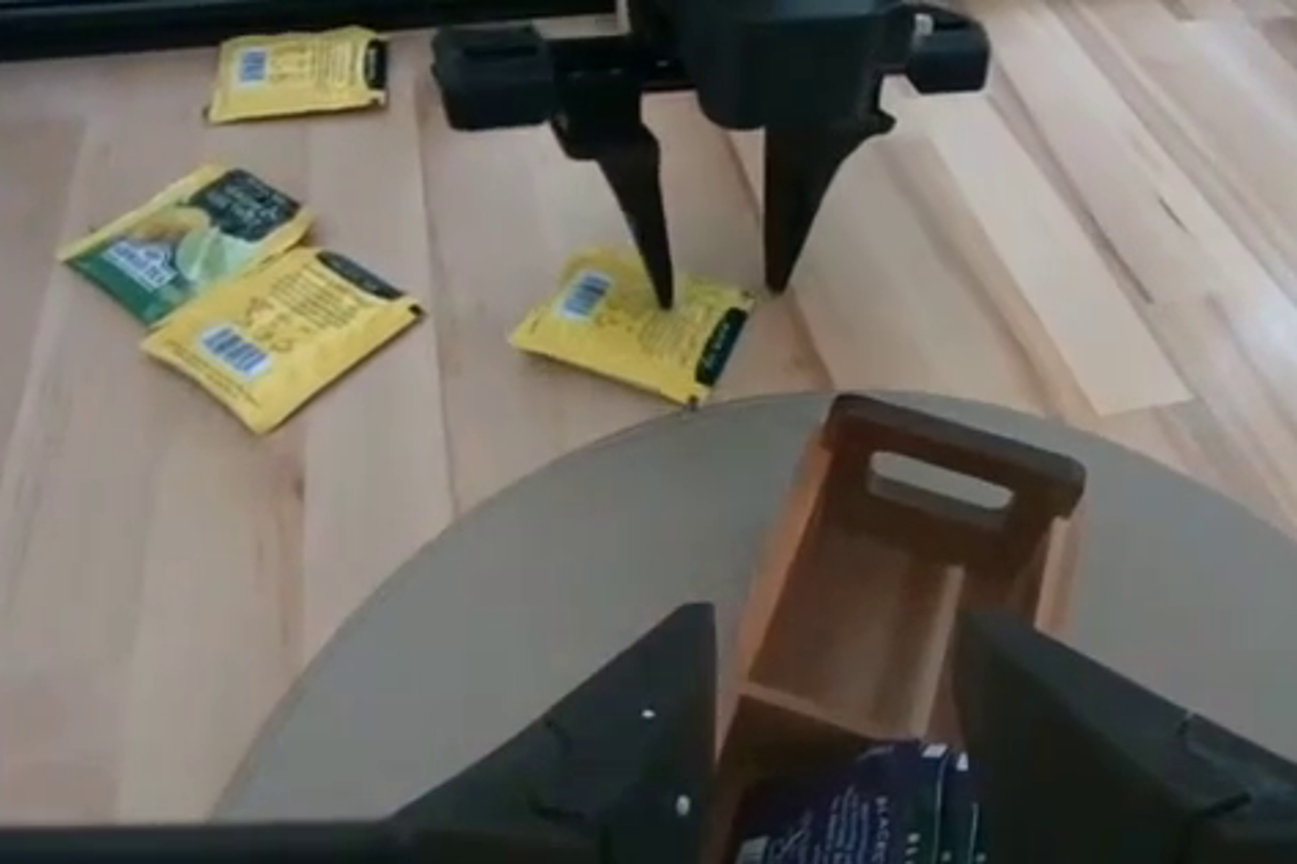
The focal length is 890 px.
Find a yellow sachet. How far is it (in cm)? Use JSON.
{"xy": [286, 325], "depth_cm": 32.0}
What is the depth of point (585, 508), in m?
0.291
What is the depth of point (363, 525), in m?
0.284
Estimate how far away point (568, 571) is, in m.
0.278
